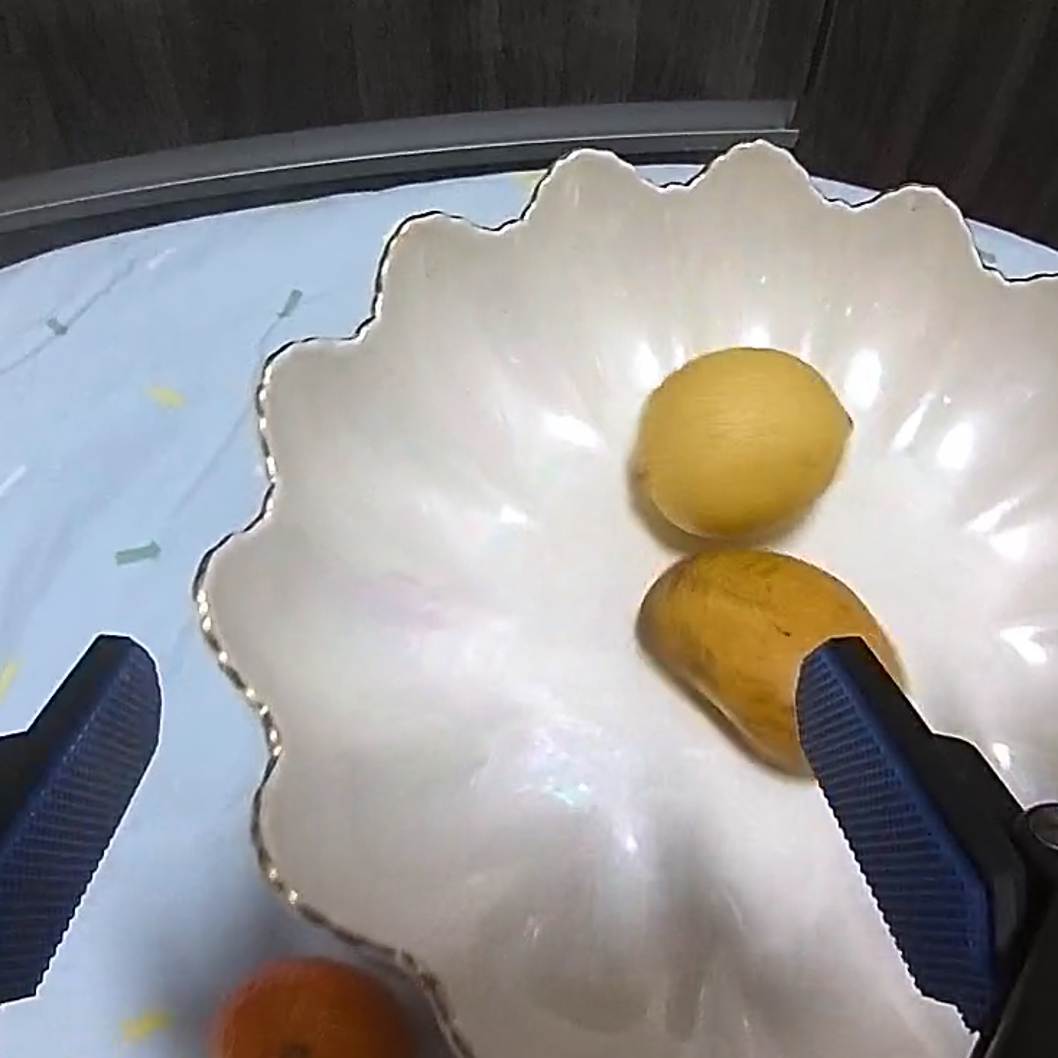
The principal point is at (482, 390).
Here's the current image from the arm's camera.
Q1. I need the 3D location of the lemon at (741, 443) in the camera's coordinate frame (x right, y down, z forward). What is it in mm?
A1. (72, 10, 234)

